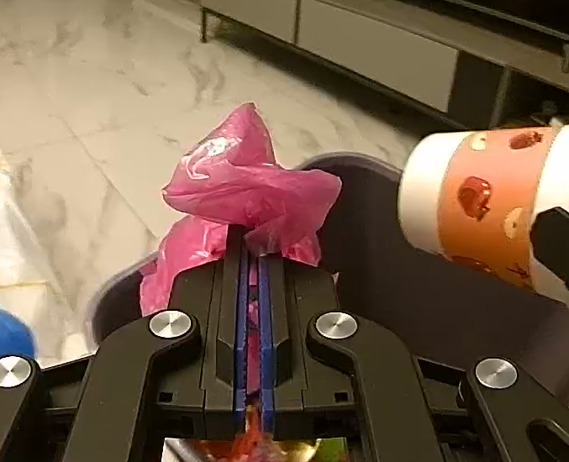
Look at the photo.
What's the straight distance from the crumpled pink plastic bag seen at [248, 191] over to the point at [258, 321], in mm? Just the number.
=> 26
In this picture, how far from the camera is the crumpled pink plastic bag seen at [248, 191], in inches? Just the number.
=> 4.0
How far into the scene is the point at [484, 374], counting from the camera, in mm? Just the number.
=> 74
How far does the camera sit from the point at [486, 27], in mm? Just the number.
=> 1407
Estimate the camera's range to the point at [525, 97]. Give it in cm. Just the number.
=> 127.4
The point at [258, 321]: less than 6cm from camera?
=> Nope.
